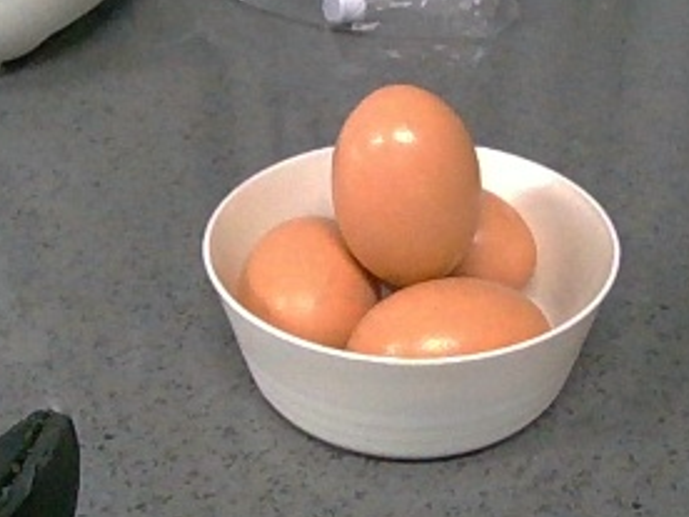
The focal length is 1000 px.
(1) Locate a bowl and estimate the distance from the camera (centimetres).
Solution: [333, 385], 25.2 cm
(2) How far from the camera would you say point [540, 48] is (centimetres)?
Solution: 54.5 cm.
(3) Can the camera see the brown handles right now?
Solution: No.
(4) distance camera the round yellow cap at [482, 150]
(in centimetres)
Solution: I can't tell, because I don't see any round yellow cap.
